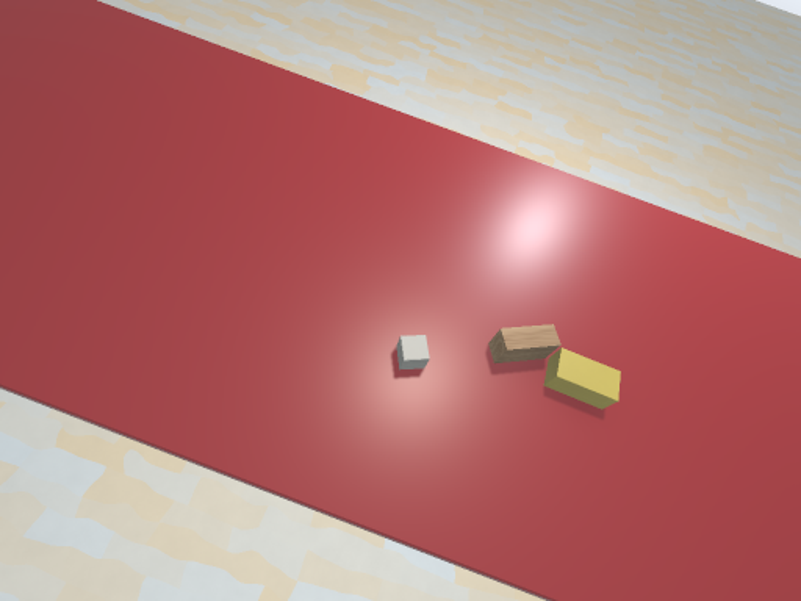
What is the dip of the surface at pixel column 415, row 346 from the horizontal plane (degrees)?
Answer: 0
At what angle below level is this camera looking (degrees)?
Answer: 59
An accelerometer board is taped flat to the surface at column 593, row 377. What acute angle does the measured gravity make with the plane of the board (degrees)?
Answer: 90
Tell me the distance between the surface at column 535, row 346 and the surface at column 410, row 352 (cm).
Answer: 15.1
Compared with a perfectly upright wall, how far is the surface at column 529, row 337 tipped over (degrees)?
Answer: 90
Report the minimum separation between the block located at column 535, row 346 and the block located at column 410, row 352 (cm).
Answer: 9.0
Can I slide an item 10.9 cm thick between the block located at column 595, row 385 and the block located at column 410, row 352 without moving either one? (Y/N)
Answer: Y
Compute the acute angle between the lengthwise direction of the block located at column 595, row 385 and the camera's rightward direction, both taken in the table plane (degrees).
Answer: 20
